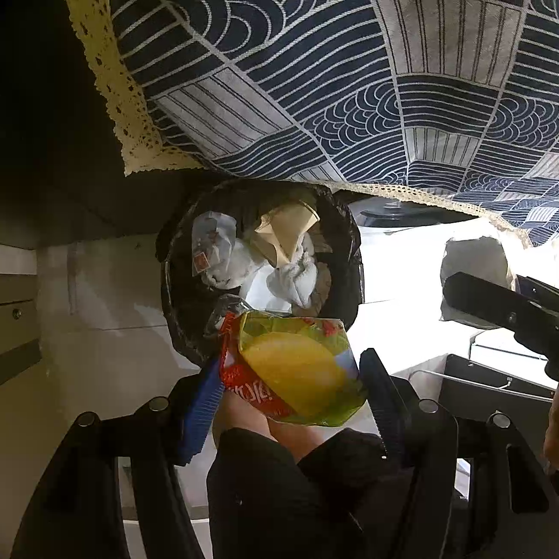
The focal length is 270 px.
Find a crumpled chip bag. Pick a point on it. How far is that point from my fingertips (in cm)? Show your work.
Where the fingertips would meet: pixel (295, 356), depth ≈ 13.1 cm
Crumpled chip bag: pixel (294, 370), depth ≈ 10.7 cm
Ahead = object depth - fingertip depth = 10.7 - 13.1 = -2.4 cm
Right of the fingertips ≈ 0.0 cm
Down from the fingertips ≈ 0.0 cm
Distance = √(ahead² + right² + down²) = √((-2.4)² + 0.0² + 0.0²) = 2.4 cm
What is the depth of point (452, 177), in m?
0.27
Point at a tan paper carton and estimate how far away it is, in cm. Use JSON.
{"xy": [285, 232], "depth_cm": 33.0}
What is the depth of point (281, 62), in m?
0.09
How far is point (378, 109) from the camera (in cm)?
15.9
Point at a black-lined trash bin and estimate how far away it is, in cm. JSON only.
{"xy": [260, 275], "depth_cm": 36.2}
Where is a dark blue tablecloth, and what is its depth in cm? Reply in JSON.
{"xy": [381, 94], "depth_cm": 14.0}
